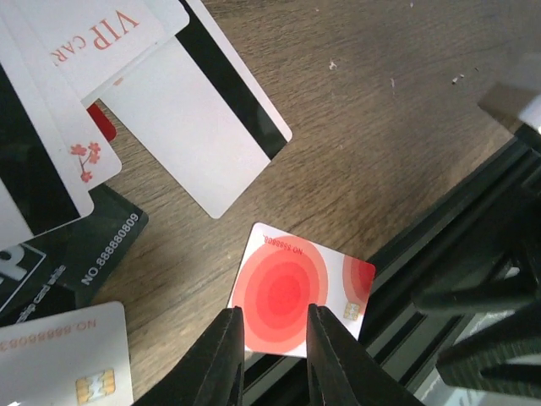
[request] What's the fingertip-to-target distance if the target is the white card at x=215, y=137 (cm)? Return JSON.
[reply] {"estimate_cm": 7.5}
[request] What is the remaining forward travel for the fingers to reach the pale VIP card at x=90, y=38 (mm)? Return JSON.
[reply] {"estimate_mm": 39}
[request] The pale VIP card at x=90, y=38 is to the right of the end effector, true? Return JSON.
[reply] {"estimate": false}
